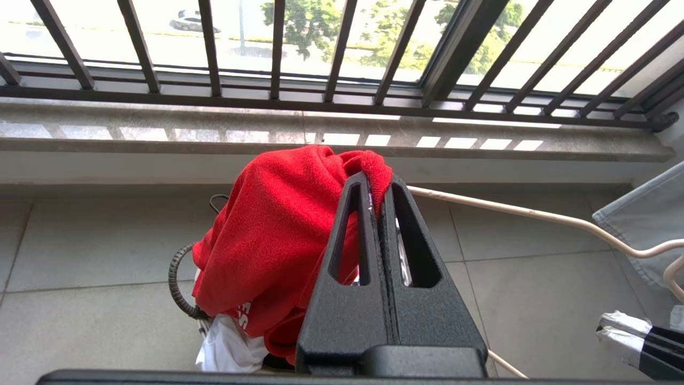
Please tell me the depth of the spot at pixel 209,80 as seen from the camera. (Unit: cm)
around 78 cm
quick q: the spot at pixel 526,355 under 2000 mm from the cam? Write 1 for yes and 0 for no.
1
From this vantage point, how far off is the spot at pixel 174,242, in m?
around 0.93 m
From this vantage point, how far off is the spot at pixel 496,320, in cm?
around 100 cm
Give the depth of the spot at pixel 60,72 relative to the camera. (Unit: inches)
around 28 in
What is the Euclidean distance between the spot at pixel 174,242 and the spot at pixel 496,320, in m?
around 0.93 m
